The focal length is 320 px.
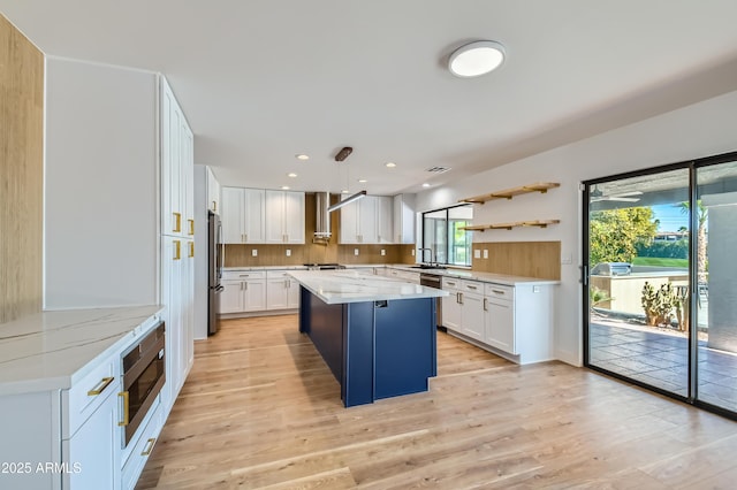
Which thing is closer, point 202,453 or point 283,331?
point 202,453

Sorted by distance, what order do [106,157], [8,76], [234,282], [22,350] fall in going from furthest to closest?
[234,282] → [106,157] → [8,76] → [22,350]

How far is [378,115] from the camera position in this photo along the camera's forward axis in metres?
2.83

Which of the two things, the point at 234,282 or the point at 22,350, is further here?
the point at 234,282

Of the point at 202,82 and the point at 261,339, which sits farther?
the point at 261,339

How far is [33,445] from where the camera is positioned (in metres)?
1.01

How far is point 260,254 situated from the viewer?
659cm

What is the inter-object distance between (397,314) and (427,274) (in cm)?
229

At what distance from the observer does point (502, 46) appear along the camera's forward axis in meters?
1.83

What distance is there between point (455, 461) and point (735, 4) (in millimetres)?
2745

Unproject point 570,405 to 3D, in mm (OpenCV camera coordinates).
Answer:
(1632, 1297, 2615)

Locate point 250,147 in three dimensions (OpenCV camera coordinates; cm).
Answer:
(-136, -112, 374)

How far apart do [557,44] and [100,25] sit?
247 cm

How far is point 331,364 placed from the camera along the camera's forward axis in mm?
3195

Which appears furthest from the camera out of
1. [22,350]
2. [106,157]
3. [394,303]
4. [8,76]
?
[394,303]

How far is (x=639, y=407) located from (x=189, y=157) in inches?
173

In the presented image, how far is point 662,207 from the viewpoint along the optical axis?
288cm

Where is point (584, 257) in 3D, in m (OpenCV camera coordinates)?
(2.29, 0.13, 3.44)

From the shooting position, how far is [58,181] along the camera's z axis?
6.43 feet

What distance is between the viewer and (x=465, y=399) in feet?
8.95

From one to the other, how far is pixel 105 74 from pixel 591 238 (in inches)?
173

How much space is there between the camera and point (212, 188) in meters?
4.77

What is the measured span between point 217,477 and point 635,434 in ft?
8.80
